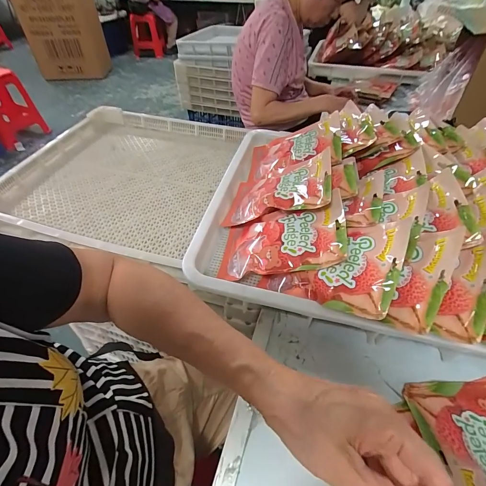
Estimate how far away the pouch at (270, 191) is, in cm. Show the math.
Endpoints: (221, 225), (331, 179)
True size ≈ 22.6 cm
Size in the image = √((331 - 221)² + (225 - 179)²) = 119 px
Focal length ≈ 300 px
Distance = focal length · true size / size in the image = 300 · 22.6 / 119 = 57.0 cm
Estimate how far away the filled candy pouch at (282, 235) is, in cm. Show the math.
Endpoints: (219, 269), (345, 222)
True size ≈ 22.6 cm
Size in the image = √((345 - 219)² + (269 - 222)²) = 134 px
Distance = focal length · true size / size in the image = 300 · 22.6 / 134 = 50.6 cm
